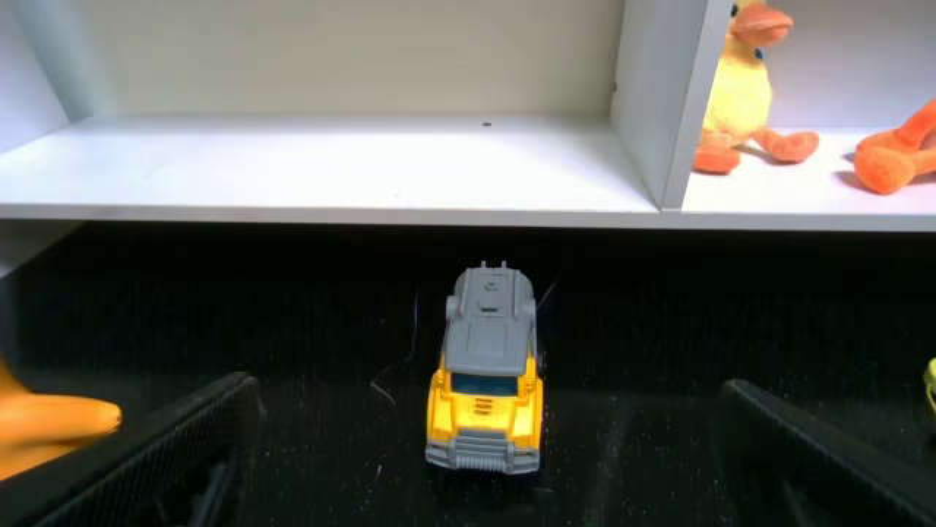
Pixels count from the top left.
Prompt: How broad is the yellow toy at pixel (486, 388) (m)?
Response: 0.05 metres

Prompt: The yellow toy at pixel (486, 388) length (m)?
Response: 0.11 metres

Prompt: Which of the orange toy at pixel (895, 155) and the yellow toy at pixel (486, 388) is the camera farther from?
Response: the orange toy

